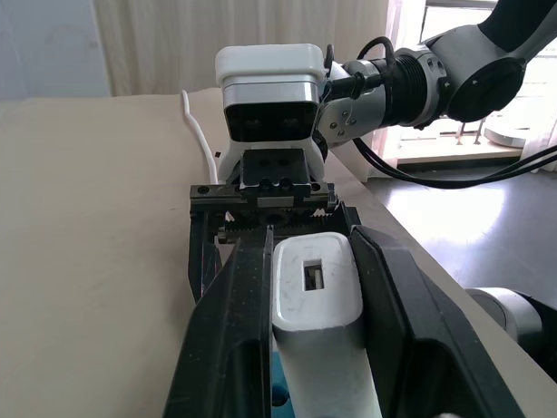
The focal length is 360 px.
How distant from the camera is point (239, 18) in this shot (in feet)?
4.26

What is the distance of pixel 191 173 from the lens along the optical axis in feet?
1.14

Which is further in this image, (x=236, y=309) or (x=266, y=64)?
(x=266, y=64)

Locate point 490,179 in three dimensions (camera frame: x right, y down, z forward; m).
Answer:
(0.180, -0.025, 0.304)

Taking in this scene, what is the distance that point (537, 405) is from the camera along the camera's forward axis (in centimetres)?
15.0

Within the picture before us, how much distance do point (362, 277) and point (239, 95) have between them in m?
0.09

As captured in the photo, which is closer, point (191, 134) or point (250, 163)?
point (250, 163)

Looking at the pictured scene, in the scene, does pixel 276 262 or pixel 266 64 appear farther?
pixel 266 64

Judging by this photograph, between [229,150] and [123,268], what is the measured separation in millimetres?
103

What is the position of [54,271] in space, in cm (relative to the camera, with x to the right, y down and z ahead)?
(-14.0, 3.9, 22.0)

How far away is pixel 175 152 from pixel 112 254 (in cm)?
18.1

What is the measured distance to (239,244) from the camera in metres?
0.09

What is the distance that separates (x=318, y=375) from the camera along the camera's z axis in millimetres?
83

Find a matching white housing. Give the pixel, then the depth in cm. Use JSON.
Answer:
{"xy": [268, 88], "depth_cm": 14.5}

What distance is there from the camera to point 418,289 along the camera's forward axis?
0.07 m

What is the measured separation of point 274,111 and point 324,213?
0.07m

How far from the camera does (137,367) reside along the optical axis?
0.16m

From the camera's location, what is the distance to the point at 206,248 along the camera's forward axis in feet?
0.58
